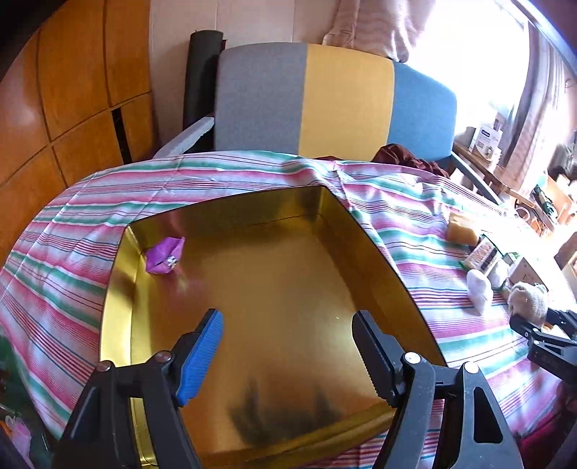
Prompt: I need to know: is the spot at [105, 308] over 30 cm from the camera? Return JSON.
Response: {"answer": false}

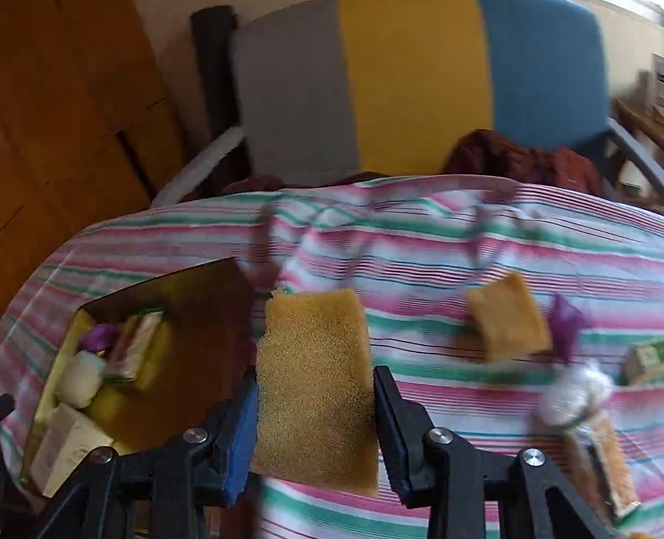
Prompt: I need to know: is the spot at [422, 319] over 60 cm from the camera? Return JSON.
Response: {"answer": false}

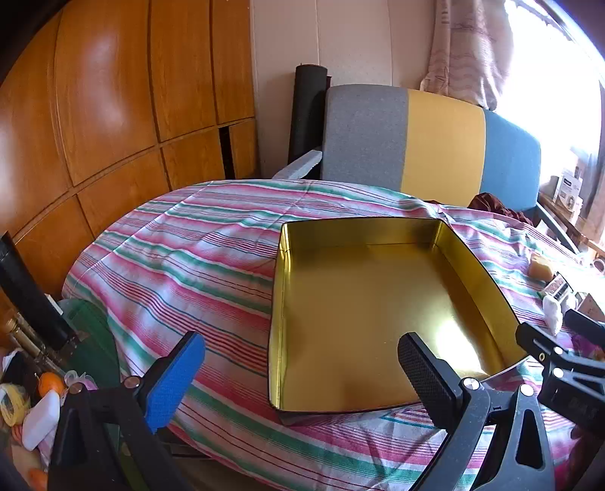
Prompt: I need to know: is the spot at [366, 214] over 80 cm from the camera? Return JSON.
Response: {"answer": false}

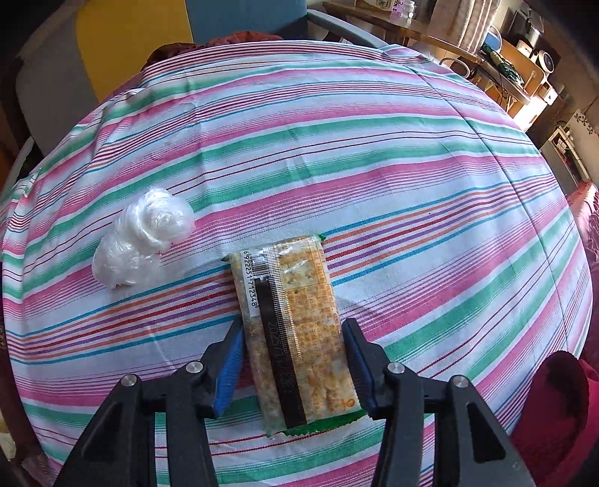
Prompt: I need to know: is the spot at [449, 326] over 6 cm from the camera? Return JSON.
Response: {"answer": true}

